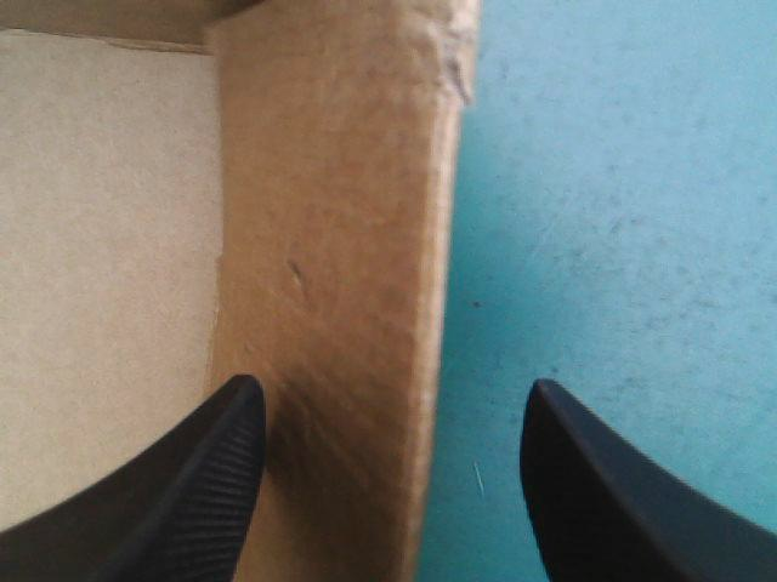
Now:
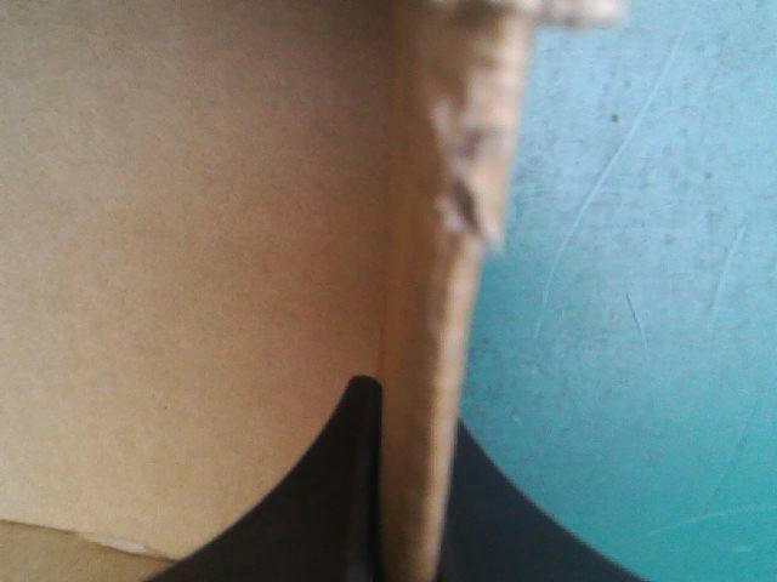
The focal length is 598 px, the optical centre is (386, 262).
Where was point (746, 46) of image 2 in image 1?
[594, 265]
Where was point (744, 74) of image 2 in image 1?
[591, 288]
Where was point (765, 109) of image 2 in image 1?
[607, 321]
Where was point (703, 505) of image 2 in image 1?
out of view
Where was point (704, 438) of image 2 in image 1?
out of view
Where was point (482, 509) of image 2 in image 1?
on the gripper
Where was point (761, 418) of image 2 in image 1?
out of view
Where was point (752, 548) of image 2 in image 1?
out of view
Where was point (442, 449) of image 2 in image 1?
on the gripper
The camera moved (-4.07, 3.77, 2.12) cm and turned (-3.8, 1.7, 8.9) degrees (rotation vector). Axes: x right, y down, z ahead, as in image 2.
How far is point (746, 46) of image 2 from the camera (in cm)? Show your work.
Match in image 1: (594, 265)
Lens distortion: small
Corrected for the turn = (594, 265) rotated by (3.8, -1.7, -8.9) degrees = (570, 195)
Shift in x = 570 − 746 = -176 px
Pixels from centre = 570 − 386 = 184 px
Depth = (focal length × move right − pixels from centre × move ahead) / shift = (598 × (-4.07) − 184 × 2.12) / (-176) = (-2433.86 − 390.08) / (-176) = -2823.94 / (-176) = 16.0 cm
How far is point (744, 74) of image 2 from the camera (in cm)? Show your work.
Match in image 1: (591, 288)
Lens distortion: small
Corrected for the turn = (591, 288) rotated by (3.8, -1.7, -8.9) degrees = (570, 218)
Shift in x = 570 − 744 = -174 px
Pixels from centre = 570 − 386 = 184 px
Depth = (focal length × move right − pixels from centre × move ahead) / shift = (598 × (-4.07) − 184 × 2.12) / (-174) = (-2433.86 − 390.08) / (-174) = -2823.94 / (-174) = 16.2 cm
